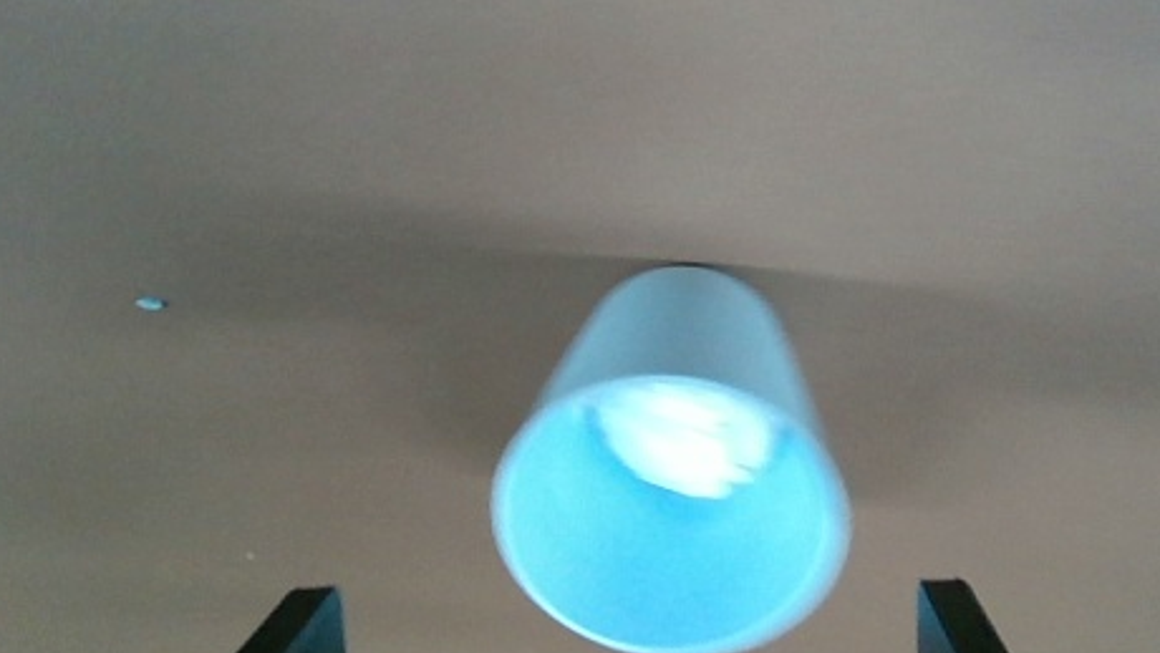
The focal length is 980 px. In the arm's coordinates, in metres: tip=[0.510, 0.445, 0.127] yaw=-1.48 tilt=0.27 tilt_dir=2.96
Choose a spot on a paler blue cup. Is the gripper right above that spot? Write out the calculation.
Paler blue cup: pixel (674, 477)
Spot straight below the gripper: (686, 298)
Offset right in the picture ≈ -0.002 m
Offset up in the picture ≈ -0.042 m
Picture right, in the arm's axes = (cos(yaw), sin(yaw)) = (cos(-1.48), sin(-1.48)) = (0.091, -0.996)
Picture up, in the arm's axes = (-sin(yaw), cos(yaw)) = (0.996, 0.091)
Move = offset right · picture right + offset up · picture up = -0.002 · (0.091, -0.996) + (-0.042) · (0.996, 0.091) = (-0.042, -0.002) m
Goal = tip + move = (0.510, 0.445) + (-0.042, -0.002) = (0.468, 0.443) m
Length of the move = √((-0.042)² + (-0.002)²) = 0.042 m
Lined up (within 0.02 m)? 0.042 ≥ 0.02, so no
